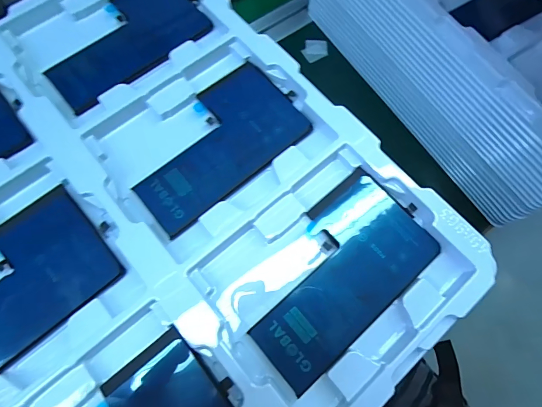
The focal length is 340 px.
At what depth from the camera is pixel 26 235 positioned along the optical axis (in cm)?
18.2

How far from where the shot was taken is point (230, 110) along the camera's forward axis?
0.695 feet

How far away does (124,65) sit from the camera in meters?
0.22

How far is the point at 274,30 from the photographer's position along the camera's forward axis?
0.40m

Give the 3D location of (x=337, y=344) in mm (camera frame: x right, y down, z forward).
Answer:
(33, 71, 170)

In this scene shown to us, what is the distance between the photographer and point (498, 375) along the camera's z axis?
3.078 ft

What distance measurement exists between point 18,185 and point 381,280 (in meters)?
0.21

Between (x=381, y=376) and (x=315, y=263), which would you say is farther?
(x=315, y=263)

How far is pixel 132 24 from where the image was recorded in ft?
0.76

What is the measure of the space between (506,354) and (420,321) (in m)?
1.05

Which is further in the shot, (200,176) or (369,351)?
(200,176)

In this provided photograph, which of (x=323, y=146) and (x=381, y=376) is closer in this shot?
(x=381, y=376)

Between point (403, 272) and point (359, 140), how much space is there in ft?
0.26

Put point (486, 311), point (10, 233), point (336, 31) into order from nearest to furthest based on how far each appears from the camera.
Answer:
point (10, 233) < point (336, 31) < point (486, 311)

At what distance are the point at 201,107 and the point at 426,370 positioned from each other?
0.39 meters

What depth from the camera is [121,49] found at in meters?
0.22

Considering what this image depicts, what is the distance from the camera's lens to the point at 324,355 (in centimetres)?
16.8

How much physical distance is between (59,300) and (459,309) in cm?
20.2

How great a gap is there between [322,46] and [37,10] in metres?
0.28

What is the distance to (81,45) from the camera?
225 millimetres

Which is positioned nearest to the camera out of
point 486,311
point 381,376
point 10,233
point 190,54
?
point 381,376

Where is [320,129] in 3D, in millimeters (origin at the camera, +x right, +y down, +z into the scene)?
(30, -45, 207)

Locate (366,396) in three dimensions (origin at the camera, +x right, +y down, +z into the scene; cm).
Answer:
(4.5, 9.1, 16.0)
